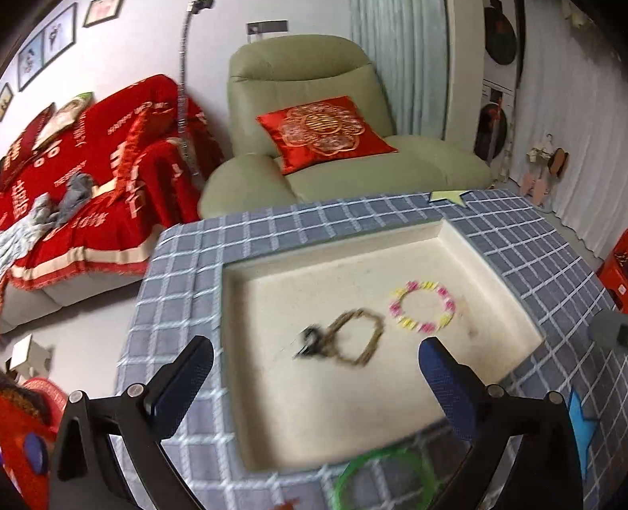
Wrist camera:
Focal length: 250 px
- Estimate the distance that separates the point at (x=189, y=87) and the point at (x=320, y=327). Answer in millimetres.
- 1582 millimetres
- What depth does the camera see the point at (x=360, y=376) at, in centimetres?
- 18.2 centimetres
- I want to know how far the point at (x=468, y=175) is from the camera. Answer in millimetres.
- 662 millimetres
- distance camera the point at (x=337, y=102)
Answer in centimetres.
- 89.1 centimetres
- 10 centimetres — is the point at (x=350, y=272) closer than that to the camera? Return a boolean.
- false
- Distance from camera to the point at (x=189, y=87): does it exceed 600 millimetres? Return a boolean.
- true
